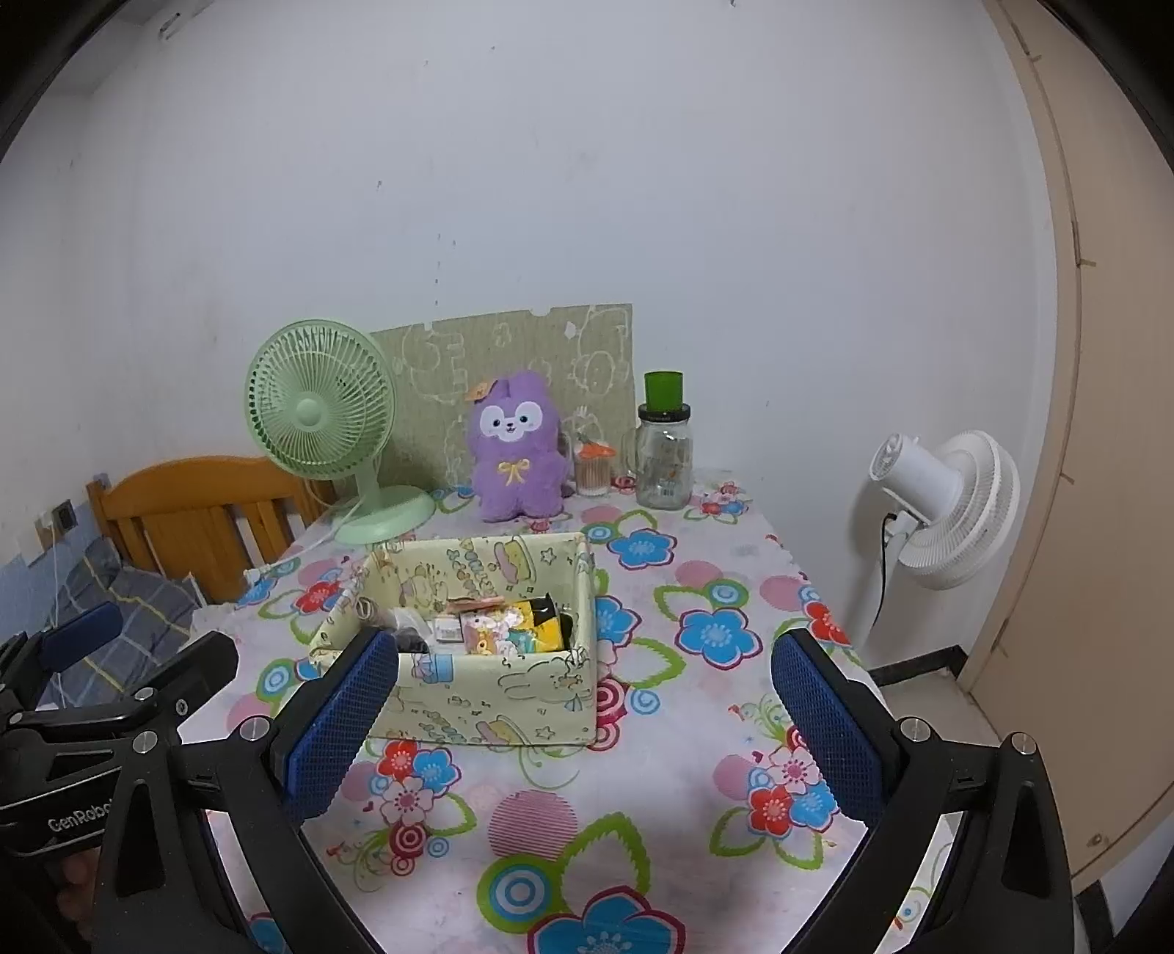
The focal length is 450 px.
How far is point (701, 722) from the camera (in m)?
0.305
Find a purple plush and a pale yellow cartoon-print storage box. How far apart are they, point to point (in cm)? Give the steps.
Purple plush: at (519, 468), depth ~ 61.1 cm
Pale yellow cartoon-print storage box: at (446, 697), depth ~ 26.4 cm
Gap in the image plane ~ 17.2 cm
Depth gap = 61.1 - 26.4 = 34.7 cm
Distance = sqrt(gap in the image plane**2 + depth gap**2) = sqrt(17.2**2 + 34.7**2) = 38.7 cm
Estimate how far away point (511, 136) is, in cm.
51.6
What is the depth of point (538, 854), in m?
0.217
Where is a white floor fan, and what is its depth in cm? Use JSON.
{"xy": [955, 494], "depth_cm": 54.9}
